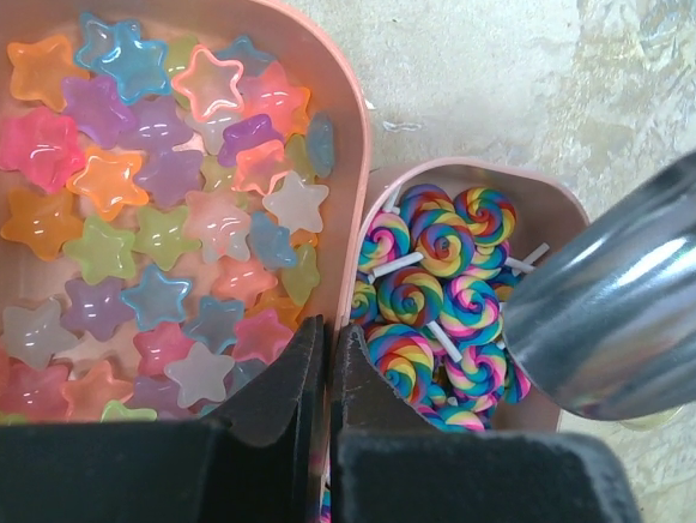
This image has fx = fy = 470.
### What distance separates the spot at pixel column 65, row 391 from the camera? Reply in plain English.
Relative to the camera, the spot at pixel column 65, row 391 sits at a depth of 0.144 m.

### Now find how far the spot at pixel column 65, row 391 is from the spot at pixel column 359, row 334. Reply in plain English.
Taking depth into account, the spot at pixel column 359, row 334 and the spot at pixel column 65, row 391 are 0.093 m apart.

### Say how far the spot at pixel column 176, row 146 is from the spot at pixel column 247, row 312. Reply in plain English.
The spot at pixel column 176, row 146 and the spot at pixel column 247, row 312 sit about 0.056 m from each other.

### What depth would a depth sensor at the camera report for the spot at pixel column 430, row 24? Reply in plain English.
The depth of the spot at pixel column 430, row 24 is 0.184 m.

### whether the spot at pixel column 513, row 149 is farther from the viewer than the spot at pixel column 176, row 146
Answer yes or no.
yes

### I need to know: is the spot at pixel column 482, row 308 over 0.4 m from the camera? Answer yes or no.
no

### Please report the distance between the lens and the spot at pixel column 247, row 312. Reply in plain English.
From the look of it, the spot at pixel column 247, row 312 is 0.155 m from the camera.

